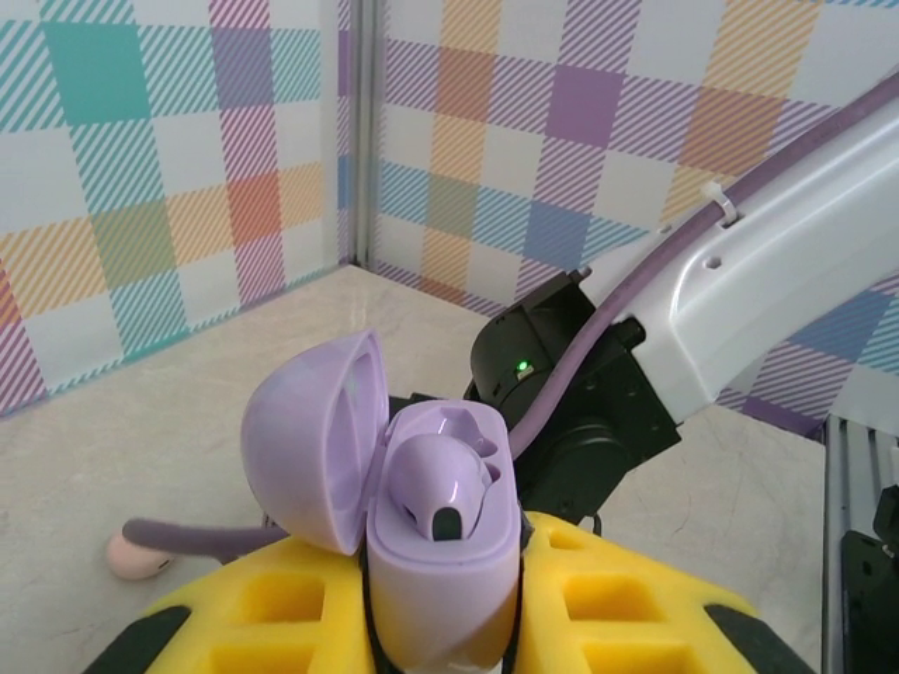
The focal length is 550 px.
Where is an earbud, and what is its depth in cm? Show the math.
Pixel: (132, 562)
Edge pixels: (107, 549), (160, 572)
Apparent size = √((160 - 107)² + (572 - 549)²) = 58 px
Actual size ≈ 4.4 cm
Distance from the camera = focal length · actual size / apparent size = 550 · 4.4 / 58 = 41.7 cm
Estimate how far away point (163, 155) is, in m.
0.62
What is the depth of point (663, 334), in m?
0.20
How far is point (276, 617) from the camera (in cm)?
7.0
